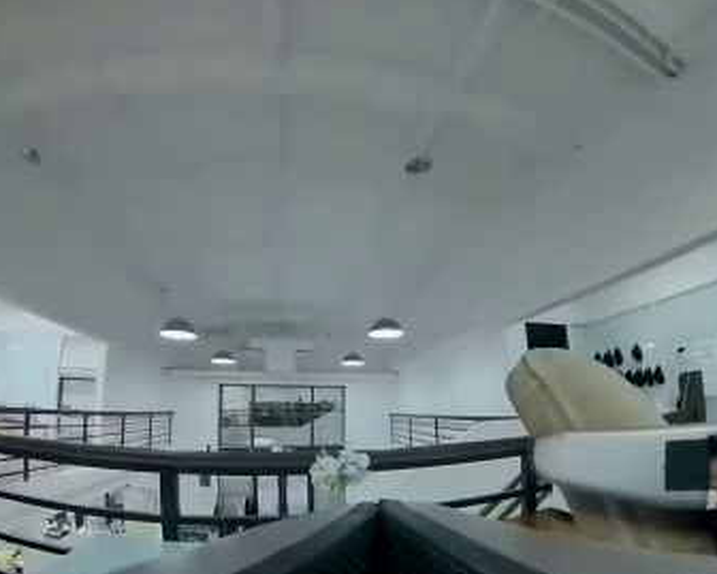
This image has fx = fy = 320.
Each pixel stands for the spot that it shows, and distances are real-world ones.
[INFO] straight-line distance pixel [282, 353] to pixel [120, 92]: 16.4 ft
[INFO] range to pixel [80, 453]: 2.6 ft
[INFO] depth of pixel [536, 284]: 10.0 ft
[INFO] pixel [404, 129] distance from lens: 9.1 ft
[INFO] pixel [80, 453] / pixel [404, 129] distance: 10.1 ft
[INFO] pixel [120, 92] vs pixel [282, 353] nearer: pixel [120, 92]
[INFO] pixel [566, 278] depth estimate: 8.8 ft
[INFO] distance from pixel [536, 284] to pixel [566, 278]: 1.2 ft
